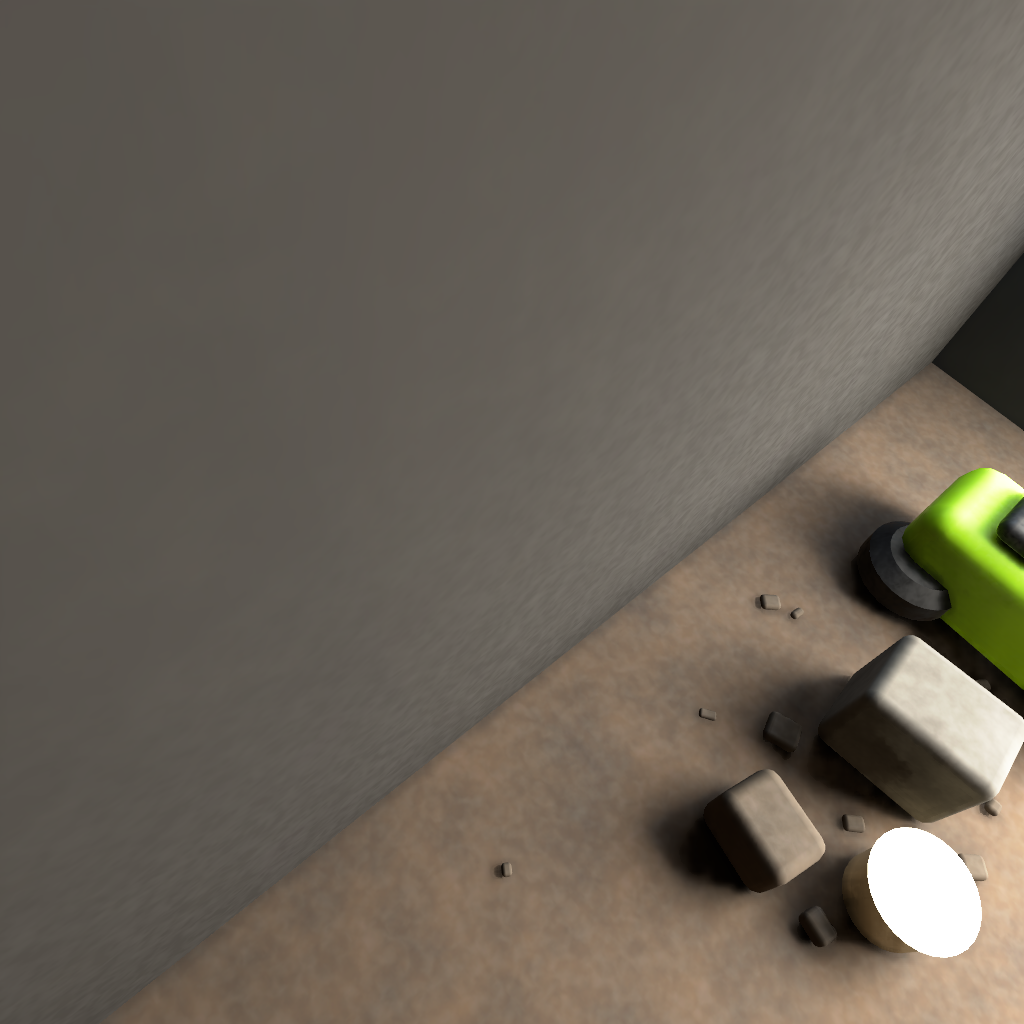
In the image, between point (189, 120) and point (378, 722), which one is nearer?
point (189, 120)

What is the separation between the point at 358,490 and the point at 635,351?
580mm

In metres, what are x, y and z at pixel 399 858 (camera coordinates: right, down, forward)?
(-0.361, 1.112, 2.511)

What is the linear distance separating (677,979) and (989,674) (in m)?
1.867

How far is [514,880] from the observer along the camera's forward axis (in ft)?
8.301

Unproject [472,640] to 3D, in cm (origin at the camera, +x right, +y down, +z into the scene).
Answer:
(-10.0, 32.4, 197.3)

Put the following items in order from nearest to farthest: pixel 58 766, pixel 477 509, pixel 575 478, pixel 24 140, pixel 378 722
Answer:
pixel 24 140, pixel 58 766, pixel 477 509, pixel 575 478, pixel 378 722

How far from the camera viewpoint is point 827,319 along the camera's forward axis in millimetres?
2112

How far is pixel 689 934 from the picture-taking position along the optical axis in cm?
252.5

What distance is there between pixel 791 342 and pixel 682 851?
5.662 feet

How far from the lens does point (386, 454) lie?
1.033 meters

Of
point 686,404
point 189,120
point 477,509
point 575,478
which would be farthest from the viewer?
point 686,404

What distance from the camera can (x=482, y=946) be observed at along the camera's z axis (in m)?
2.410

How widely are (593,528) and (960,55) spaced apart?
1.208 metres

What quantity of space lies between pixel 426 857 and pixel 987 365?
375.3cm

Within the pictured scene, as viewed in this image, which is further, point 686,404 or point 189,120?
point 686,404

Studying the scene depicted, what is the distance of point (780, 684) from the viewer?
308.7cm

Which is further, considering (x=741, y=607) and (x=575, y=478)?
(x=741, y=607)

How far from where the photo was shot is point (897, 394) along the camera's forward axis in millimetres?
4177

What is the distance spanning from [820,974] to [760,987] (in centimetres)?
21.5

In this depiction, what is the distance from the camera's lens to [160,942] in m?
1.991

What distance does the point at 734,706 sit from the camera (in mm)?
3001

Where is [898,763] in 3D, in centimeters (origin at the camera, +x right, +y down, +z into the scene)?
(134.6, 87.6, 272.5)
